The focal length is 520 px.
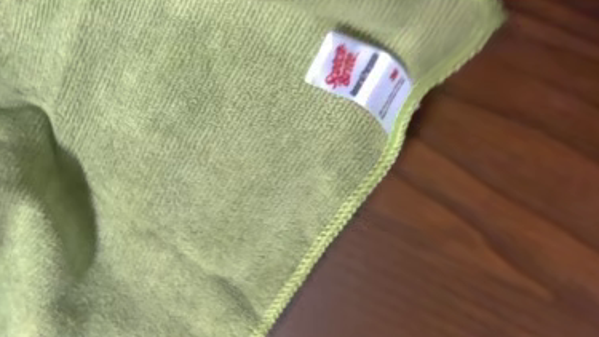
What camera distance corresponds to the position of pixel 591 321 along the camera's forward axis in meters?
0.208

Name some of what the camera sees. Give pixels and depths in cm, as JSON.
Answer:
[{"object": "cloth", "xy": [26, 134], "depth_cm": 20.0}, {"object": "white tag", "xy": [360, 79], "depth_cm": 19.1}]

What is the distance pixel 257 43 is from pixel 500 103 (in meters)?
0.087

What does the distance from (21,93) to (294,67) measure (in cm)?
11.5

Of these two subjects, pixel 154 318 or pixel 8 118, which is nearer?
pixel 8 118

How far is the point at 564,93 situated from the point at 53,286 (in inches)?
8.04

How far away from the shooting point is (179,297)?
219 mm

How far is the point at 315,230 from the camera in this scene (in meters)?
0.206

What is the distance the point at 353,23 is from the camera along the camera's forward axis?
18.7cm

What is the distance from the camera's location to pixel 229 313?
8.56 inches

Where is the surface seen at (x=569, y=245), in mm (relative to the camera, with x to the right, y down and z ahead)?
(96, 28, 203)

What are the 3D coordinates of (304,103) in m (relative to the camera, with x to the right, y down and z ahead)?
(0.001, -0.024, 0.196)

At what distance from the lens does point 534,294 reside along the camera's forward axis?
0.209m

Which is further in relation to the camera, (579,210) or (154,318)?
(154,318)

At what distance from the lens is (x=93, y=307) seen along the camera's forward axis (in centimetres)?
21.3

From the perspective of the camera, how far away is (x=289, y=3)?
18.7cm

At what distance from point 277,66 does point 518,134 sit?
88mm
